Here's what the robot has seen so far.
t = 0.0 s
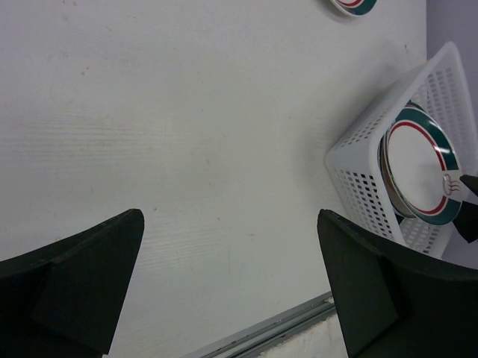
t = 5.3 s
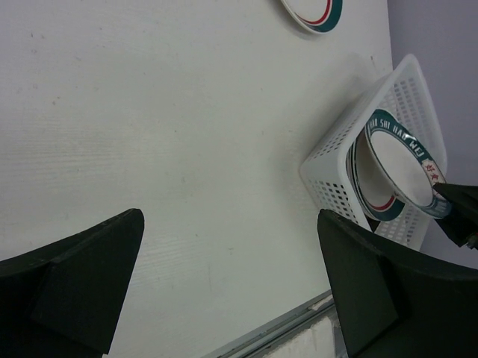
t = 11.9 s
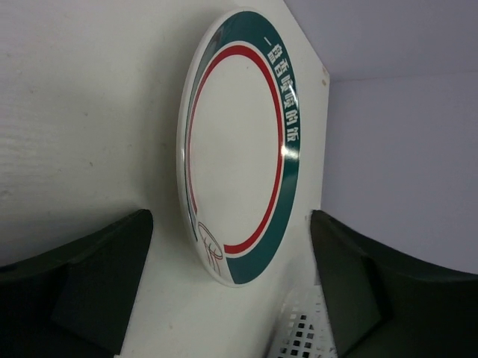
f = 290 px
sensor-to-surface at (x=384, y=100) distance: 527 mm
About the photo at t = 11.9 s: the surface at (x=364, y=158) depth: 546 mm
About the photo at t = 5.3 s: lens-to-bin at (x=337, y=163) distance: 361 mm
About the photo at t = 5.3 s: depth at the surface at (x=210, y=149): 355 mm
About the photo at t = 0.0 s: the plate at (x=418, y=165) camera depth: 493 mm
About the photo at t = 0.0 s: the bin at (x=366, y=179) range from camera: 366 mm
